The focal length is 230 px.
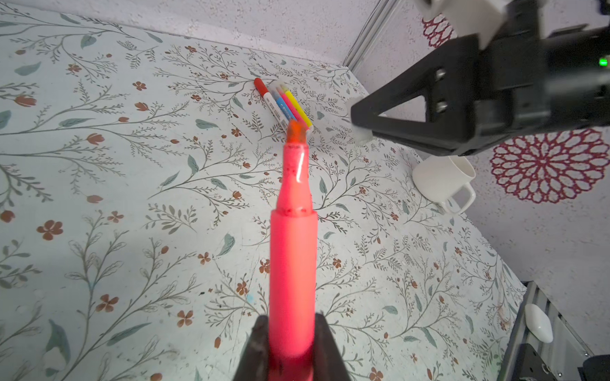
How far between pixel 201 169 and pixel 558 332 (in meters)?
0.729

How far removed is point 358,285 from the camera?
31.8cm

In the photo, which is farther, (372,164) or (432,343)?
(372,164)

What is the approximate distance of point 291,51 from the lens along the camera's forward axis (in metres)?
0.635

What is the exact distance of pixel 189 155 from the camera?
297mm

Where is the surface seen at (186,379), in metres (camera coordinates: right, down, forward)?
(-0.097, 0.145, 0.182)

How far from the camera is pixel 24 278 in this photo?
165 mm

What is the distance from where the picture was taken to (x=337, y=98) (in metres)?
0.599

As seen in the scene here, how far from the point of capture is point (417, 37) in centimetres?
65.9

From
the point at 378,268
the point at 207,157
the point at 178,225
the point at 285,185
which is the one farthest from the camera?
the point at 378,268

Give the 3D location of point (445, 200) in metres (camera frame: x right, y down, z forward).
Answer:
(0.305, 0.020, 0.525)

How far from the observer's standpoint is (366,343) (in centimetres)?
27.8

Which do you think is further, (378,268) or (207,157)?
(378,268)

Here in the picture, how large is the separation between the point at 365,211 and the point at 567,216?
0.447 m

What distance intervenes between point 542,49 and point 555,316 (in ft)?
2.134

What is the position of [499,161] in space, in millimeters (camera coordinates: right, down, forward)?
(457, -62, 574)

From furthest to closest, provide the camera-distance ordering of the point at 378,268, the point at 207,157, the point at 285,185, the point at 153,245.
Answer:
the point at 378,268 > the point at 207,157 > the point at 153,245 > the point at 285,185

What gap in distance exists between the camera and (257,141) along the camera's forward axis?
0.373m

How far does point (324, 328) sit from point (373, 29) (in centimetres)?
83.1

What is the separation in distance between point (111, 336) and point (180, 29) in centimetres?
50.5

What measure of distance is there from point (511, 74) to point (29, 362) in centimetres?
34.9

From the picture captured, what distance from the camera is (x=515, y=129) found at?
0.139 m
